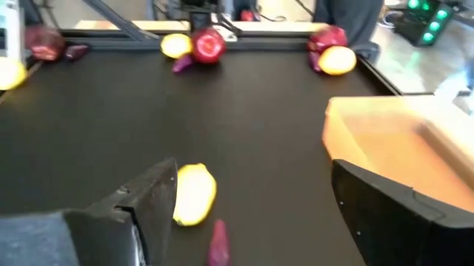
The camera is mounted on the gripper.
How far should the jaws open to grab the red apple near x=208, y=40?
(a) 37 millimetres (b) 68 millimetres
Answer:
(b)
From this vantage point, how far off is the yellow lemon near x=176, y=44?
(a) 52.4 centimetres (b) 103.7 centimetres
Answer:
(a)
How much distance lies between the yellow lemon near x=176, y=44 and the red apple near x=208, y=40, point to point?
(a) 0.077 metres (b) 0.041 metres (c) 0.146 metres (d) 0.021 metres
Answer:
(a)
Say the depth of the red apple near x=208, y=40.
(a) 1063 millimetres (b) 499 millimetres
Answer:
(b)
